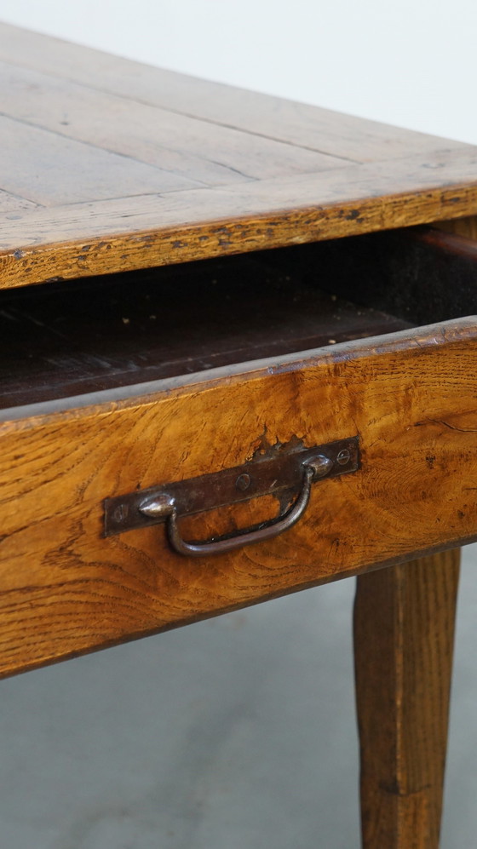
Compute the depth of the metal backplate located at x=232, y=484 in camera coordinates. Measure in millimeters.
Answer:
999
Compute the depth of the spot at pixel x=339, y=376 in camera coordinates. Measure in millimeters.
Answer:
1006
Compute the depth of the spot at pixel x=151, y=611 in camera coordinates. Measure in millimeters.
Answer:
996
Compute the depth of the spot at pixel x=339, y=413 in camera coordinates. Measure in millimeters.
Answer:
1014
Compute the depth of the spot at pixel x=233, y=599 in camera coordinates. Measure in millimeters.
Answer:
1025
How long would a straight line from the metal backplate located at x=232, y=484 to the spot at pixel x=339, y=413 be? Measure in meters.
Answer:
0.073
